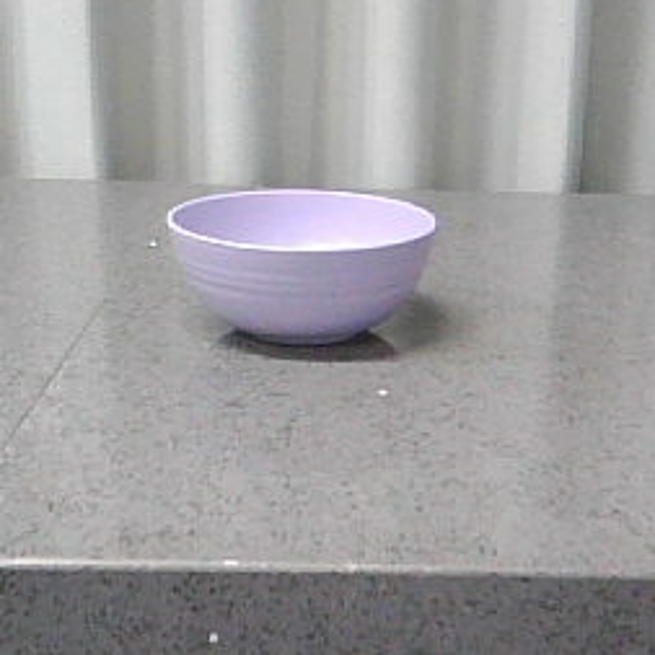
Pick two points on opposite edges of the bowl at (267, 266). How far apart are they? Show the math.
Real span ≈ 11.4 cm
Endpoints: (182, 266), (423, 266)
Apparent span = 423 − 182 = 241 px
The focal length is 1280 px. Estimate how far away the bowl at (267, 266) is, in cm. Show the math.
Distance = focal length × real span ÷ apparent span = 1280 × 11.4 ÷ 241 = 60.5 cm
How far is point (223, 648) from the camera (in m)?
0.43
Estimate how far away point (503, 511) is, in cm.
46.7
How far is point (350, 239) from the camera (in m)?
0.70
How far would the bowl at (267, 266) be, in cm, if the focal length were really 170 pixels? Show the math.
Distance = focal length × real span ÷ apparent span = 170 × 11.4 ÷ 241 = 8.0 cm
